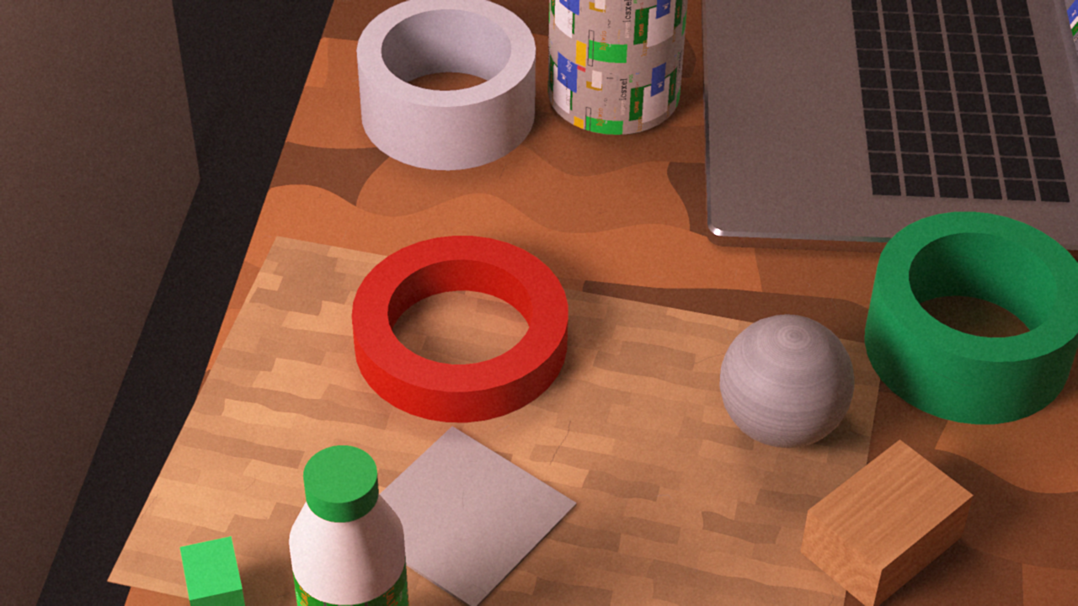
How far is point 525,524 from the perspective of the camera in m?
0.928

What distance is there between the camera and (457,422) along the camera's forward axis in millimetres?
975

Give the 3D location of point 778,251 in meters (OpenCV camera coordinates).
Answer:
(0.134, -0.029, 1.066)

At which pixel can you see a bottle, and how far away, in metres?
(347, 535), 0.776 metres

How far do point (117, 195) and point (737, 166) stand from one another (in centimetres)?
88.6

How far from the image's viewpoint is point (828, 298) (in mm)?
1041

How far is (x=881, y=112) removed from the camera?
44.49 inches

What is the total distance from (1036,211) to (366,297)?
38.0 cm

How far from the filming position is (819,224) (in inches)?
41.90

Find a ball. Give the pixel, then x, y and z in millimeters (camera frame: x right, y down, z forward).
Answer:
[787, 381], at (120, 38, 920)

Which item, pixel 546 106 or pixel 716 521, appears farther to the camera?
pixel 546 106

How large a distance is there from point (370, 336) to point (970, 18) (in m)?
0.459

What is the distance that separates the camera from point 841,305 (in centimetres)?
103.7

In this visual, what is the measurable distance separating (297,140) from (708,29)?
0.265m

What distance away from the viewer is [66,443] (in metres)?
1.746

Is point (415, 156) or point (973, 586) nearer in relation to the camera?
point (973, 586)

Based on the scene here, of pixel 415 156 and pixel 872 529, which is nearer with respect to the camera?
pixel 872 529

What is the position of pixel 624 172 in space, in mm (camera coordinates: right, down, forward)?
(50, -76, 1110)

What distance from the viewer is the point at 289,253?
3.477 ft
